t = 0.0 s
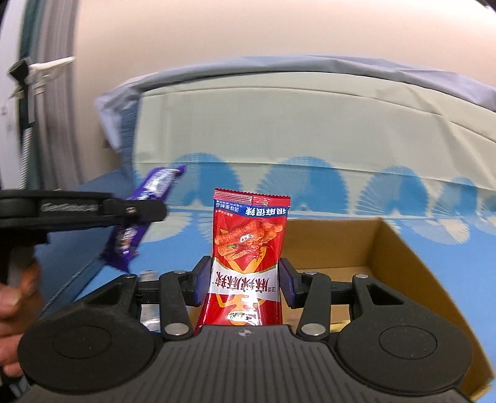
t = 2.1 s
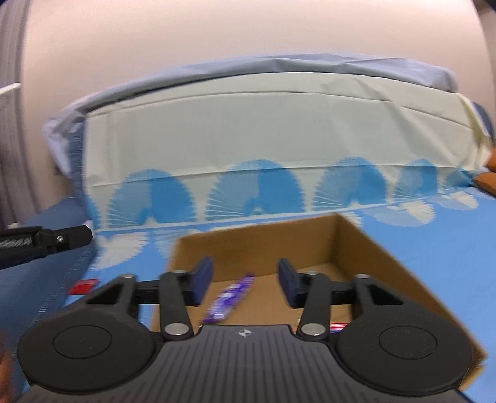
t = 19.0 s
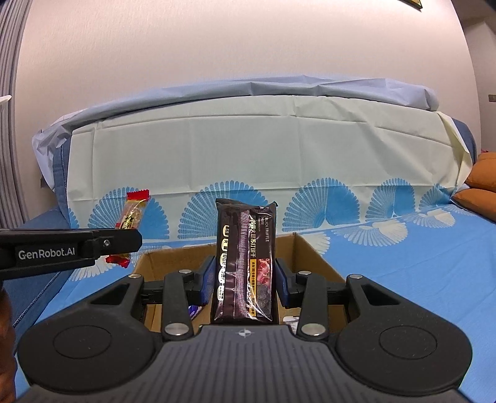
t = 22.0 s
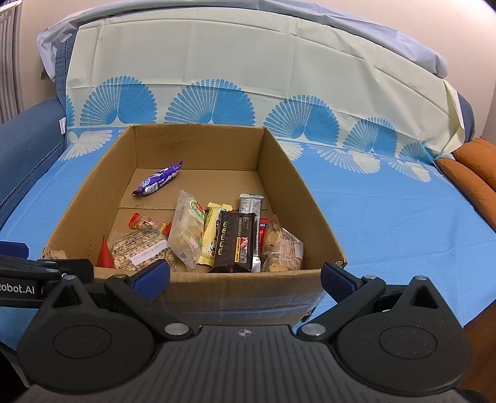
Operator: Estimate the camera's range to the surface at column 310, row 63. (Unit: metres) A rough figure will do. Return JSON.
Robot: {"estimate_m": 0.62}
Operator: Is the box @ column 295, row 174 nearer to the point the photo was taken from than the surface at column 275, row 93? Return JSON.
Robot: {"estimate": true}
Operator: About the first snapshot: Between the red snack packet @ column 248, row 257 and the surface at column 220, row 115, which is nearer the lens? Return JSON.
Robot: {"estimate": "red snack packet @ column 248, row 257"}
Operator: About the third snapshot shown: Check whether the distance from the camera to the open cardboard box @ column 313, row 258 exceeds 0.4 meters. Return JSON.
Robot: {"estimate": false}
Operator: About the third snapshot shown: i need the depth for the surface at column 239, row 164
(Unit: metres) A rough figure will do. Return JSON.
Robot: {"estimate_m": 0.65}
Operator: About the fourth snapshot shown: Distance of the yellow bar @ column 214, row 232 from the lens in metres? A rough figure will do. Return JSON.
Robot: {"estimate_m": 0.31}
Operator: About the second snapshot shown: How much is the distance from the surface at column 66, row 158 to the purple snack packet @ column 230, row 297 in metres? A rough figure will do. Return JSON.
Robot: {"estimate_m": 0.68}
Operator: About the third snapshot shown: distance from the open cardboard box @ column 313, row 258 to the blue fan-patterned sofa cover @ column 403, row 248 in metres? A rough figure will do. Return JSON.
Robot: {"estimate_m": 0.38}
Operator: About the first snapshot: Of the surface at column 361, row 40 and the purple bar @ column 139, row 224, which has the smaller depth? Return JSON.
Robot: {"estimate": "purple bar @ column 139, row 224"}
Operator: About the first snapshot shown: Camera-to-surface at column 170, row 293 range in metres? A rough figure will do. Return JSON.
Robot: {"estimate_m": 0.08}
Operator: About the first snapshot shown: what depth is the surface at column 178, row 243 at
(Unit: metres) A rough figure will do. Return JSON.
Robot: {"estimate_m": 0.57}
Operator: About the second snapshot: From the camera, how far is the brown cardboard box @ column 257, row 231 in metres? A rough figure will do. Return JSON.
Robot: {"estimate_m": 0.38}
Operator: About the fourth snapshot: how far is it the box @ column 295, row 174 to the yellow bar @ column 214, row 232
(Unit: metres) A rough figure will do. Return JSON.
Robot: {"estimate_m": 0.14}
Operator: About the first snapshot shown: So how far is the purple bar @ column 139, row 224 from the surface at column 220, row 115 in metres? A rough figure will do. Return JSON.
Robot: {"estimate_m": 0.53}
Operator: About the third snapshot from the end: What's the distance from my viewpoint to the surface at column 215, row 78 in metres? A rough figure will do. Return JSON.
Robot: {"estimate_m": 0.59}
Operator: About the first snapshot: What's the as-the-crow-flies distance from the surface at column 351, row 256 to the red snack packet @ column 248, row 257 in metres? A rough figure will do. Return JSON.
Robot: {"estimate_m": 0.32}
